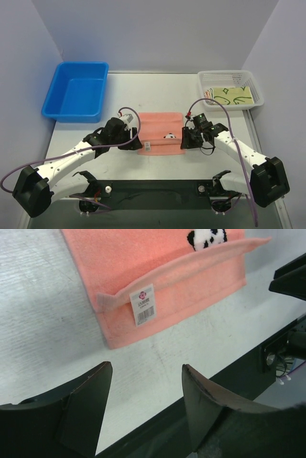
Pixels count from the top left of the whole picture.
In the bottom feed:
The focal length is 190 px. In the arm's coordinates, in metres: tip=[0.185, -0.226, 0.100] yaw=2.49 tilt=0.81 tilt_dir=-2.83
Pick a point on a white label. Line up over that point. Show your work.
White label: at (142, 305)
Going straight down, the gripper lands at: (111, 344)
Offset right in the image ≈ 0.039 m
Offset up in the image ≈ 0.044 m
Image right, in the arm's axes = (cos(yaw), sin(yaw)) = (cos(2.49), sin(2.49)) = (-0.795, 0.606)
Image up, in the arm's axes = (-sin(yaw), cos(yaw)) = (-0.606, -0.795)
Move = offset right * image right + offset up * image up = 0.039 * (-0.795, 0.606) + 0.044 * (-0.606, -0.795) = (-0.058, -0.011) m
Goal = tip + move = (0.185, -0.226) + (-0.058, -0.011) = (0.127, -0.237) m
Distance to move = sqrt((-0.058)^2 + (-0.011)^2) = 0.059 m
Lined up before the move (within 0.02 m)? 0.059 >= 0.02, so no
